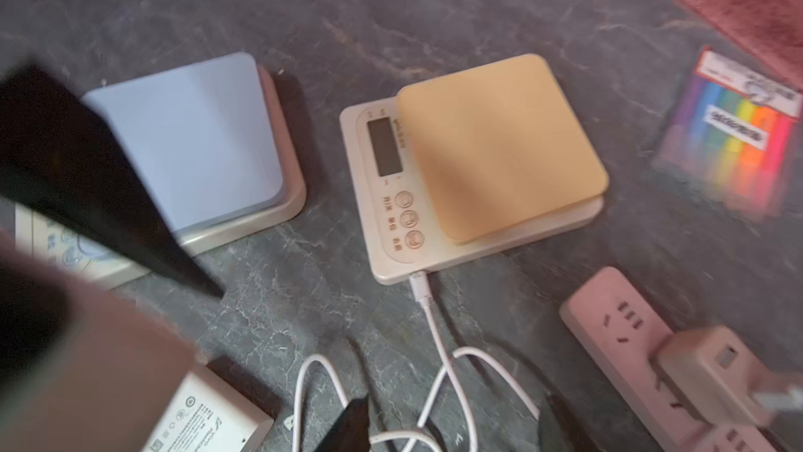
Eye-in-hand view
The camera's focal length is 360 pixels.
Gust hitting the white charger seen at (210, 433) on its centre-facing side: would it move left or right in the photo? Left
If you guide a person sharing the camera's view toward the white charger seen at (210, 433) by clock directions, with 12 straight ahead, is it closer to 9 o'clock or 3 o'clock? 9 o'clock
